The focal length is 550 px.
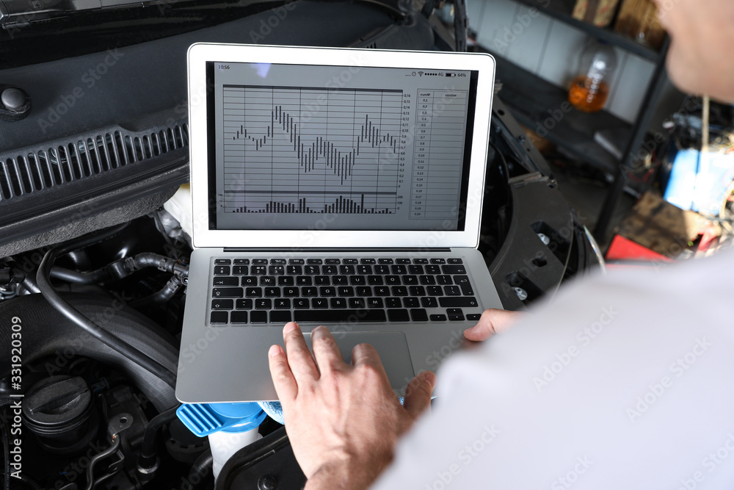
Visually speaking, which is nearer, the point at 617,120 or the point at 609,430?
the point at 609,430

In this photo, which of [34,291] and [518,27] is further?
[518,27]

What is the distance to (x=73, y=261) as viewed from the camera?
89 cm

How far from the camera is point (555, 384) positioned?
341 mm

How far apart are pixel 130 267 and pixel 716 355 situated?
30.2 inches

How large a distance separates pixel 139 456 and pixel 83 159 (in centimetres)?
39

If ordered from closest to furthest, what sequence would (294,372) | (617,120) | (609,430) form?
(609,430), (294,372), (617,120)

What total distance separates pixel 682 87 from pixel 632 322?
0.23 meters

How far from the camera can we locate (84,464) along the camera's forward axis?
0.70 m

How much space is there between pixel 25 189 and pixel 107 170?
0.10 metres

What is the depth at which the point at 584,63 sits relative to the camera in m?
2.56

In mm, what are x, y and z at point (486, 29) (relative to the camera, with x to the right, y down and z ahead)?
(629, -1135, 2920)

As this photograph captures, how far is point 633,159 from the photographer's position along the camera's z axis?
2211 mm

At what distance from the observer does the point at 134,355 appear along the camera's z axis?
27.9 inches

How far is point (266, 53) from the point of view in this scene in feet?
2.50

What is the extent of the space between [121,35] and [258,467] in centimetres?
63

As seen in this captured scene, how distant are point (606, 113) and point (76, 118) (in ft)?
7.97

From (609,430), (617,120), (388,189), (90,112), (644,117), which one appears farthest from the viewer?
(617,120)

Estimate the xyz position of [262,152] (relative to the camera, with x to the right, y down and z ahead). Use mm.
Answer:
(-153, -135, 809)

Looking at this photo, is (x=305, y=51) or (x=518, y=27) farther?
(x=518, y=27)

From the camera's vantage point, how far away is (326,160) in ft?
2.72

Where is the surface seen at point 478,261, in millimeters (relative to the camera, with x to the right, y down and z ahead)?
(174, 26, 867)

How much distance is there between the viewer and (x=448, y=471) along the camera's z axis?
35cm
